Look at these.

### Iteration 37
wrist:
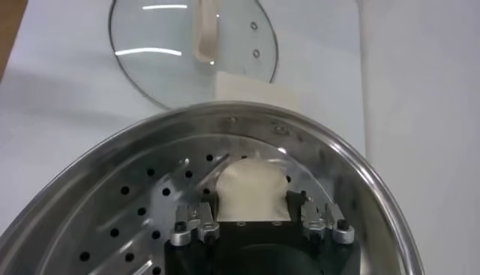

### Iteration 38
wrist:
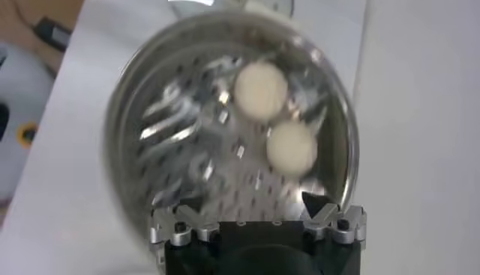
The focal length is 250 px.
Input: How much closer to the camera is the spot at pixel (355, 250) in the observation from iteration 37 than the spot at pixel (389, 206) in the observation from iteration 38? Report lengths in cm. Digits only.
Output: 44.4
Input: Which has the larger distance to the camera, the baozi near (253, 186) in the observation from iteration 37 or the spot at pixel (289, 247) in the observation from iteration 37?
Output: baozi near (253, 186) in the observation from iteration 37
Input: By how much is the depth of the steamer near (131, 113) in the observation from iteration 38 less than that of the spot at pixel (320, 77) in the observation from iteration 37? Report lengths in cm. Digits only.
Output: 22.6
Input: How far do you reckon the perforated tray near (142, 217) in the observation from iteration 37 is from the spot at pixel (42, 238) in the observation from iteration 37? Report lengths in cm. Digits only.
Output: 7.6
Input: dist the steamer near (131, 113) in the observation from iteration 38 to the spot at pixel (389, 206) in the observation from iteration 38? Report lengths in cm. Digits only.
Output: 60.3
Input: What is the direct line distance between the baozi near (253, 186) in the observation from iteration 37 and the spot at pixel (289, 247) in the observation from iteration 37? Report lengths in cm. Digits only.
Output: 9.0
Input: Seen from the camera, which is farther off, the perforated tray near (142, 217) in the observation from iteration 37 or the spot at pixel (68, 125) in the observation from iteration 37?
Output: spot at pixel (68, 125) in the observation from iteration 37
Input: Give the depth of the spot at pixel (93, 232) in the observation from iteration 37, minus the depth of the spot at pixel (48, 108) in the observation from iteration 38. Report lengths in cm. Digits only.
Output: -17.9
